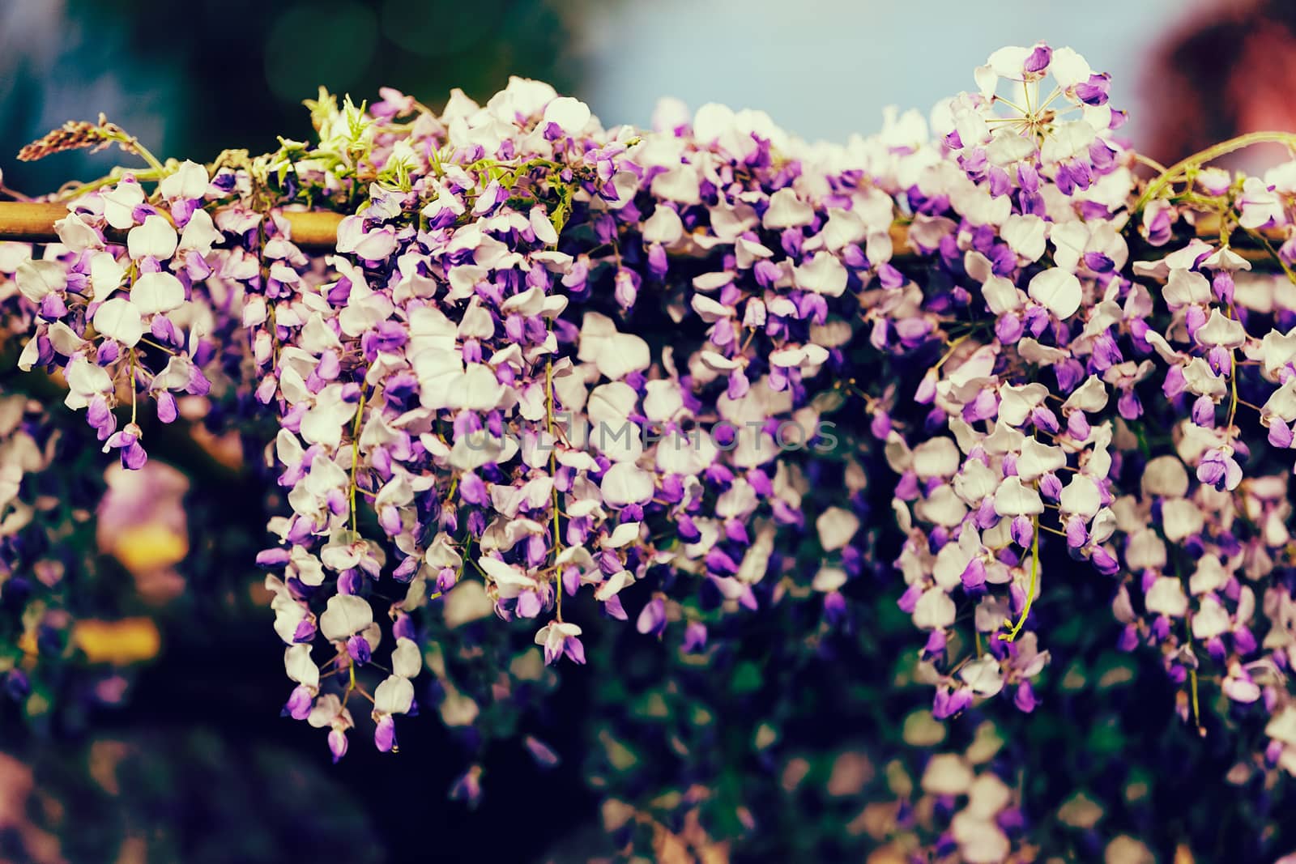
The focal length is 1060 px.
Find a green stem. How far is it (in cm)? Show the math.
Pixel: (1033, 585)
Edge pixels: (1010, 641), (1038, 517)
Size in the image = √((1038 − 1010)² + (641 − 517)²) = 127 px
Real size ≈ 5.5 cm
Distance from the camera = focal length × real size ÷ size in the image = 1060 × 5.5 ÷ 127 = 45.9 cm
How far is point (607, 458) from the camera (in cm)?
46.9
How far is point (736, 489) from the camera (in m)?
0.495
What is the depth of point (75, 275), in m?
0.450
